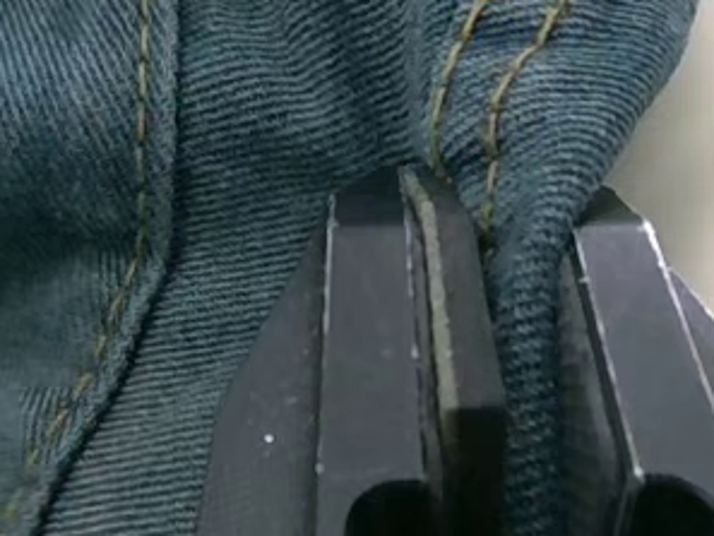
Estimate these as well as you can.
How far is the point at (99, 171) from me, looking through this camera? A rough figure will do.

4 in

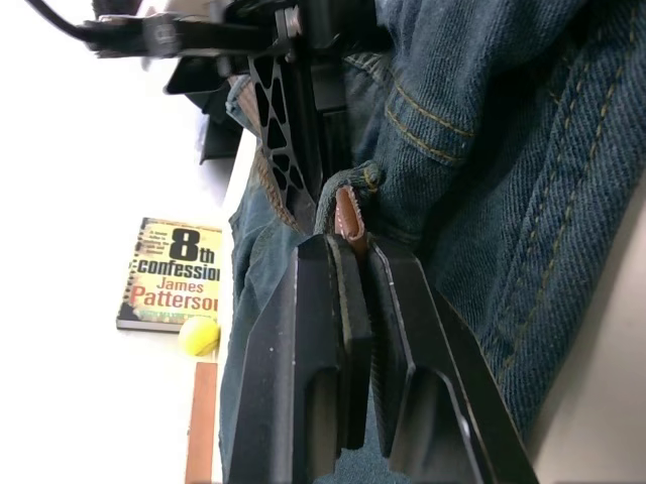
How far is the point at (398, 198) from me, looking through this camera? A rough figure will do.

5 in

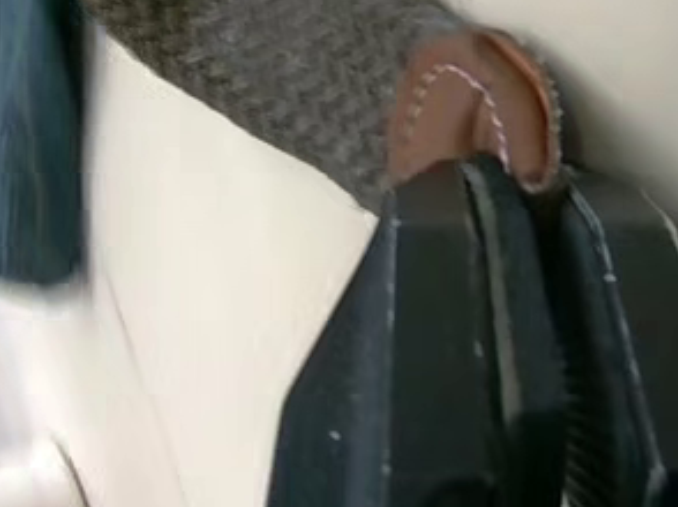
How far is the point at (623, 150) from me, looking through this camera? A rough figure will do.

3 in

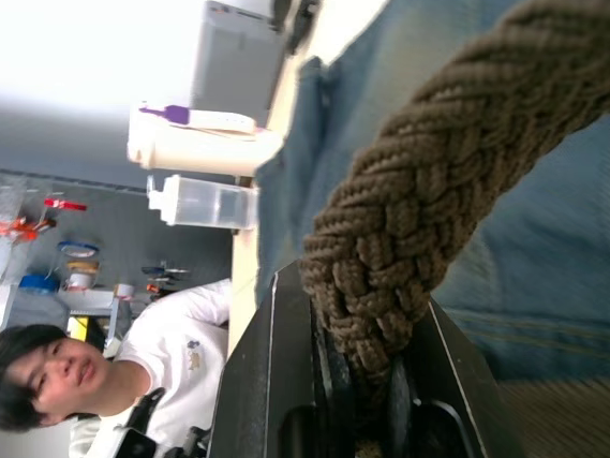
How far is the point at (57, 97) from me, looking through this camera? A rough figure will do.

33 in

